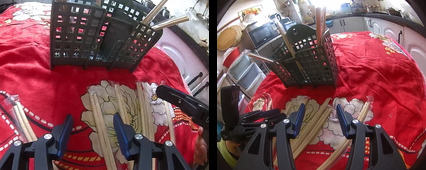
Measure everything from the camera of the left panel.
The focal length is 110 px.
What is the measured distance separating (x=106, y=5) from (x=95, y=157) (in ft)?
0.776

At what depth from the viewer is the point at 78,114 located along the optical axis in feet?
0.404

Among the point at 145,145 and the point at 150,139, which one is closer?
the point at 145,145

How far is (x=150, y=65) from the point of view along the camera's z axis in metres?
0.269

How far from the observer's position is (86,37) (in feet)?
0.443

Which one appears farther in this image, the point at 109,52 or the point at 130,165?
the point at 109,52

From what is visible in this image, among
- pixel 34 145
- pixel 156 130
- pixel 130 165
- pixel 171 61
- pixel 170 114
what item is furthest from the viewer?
pixel 171 61

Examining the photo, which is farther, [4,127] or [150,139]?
[150,139]

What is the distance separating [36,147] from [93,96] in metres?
0.103

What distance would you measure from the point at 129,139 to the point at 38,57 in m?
0.175

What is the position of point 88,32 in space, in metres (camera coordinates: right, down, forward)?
(-0.019, -0.072, 0.131)

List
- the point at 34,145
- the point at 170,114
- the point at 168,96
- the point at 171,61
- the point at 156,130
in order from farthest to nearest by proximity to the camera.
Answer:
the point at 171,61
the point at 170,114
the point at 156,130
the point at 168,96
the point at 34,145

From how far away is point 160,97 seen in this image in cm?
13.6

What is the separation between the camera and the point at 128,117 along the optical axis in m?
0.148

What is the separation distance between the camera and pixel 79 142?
10.3 cm

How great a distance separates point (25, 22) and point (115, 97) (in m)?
0.337

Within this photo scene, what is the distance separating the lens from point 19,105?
0.323 feet

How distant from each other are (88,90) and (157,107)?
0.140 meters

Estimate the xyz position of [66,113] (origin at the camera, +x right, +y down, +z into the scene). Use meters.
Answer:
(-0.045, 0.034, 0.119)

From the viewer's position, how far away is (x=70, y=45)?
0.454 feet

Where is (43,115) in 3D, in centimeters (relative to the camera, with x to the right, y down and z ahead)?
(-7.1, 3.5, 10.5)

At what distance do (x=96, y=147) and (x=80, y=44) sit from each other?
0.137 m

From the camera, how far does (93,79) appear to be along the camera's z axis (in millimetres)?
167
